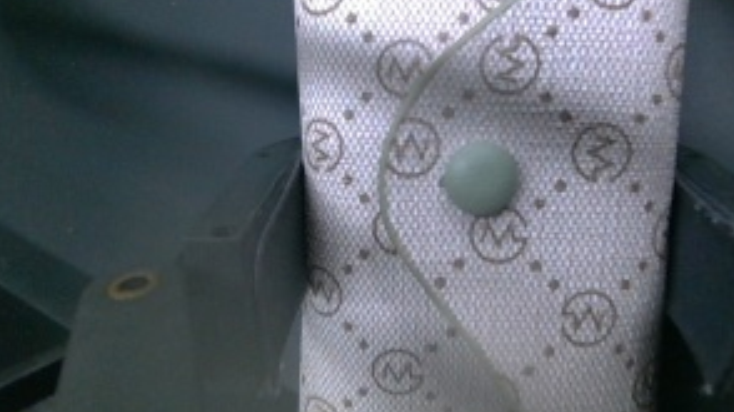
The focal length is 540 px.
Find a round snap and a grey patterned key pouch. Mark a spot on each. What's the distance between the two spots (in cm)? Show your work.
Round snap: pixel (480, 173), depth ≈ 7.4 cm
Grey patterned key pouch: pixel (493, 18), depth ≈ 7.3 cm
Gap in the image plane ≈ 2.1 cm
Depth gap = 7.4 − 7.3 = 0.1 cm
Straight-line distance = √(gap in the image plane² + depth gap²) = √(2.1² + 0.1²) = 2.1 cm
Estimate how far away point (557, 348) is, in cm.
7.9
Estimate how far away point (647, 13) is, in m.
0.071
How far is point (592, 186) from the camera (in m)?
0.075
